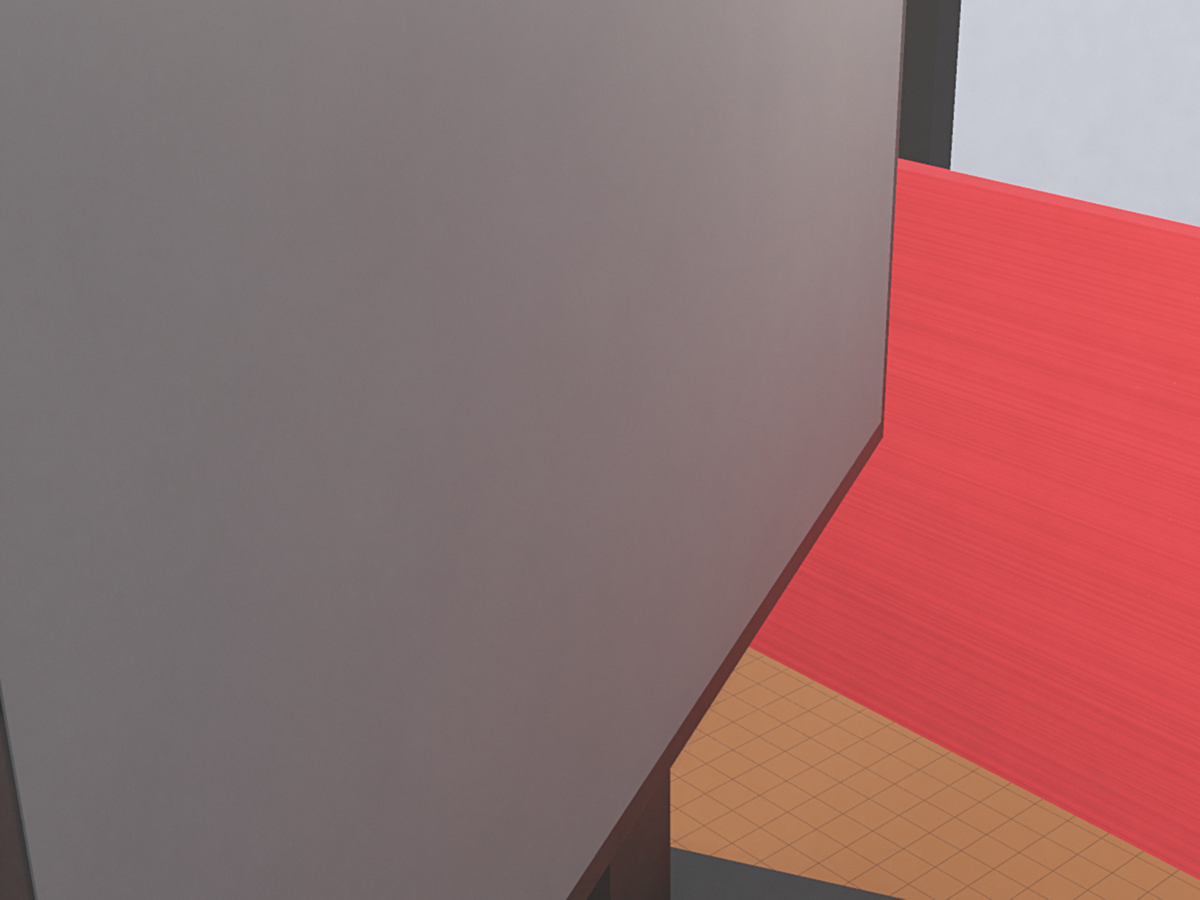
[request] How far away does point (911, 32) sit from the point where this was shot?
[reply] 283.0 centimeters
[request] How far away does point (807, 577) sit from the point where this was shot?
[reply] 134.2 centimeters
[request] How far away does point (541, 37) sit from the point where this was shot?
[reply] 38.5 centimeters
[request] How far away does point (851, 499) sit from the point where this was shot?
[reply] 128.3 centimeters
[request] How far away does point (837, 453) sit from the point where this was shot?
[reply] 71.0 centimeters
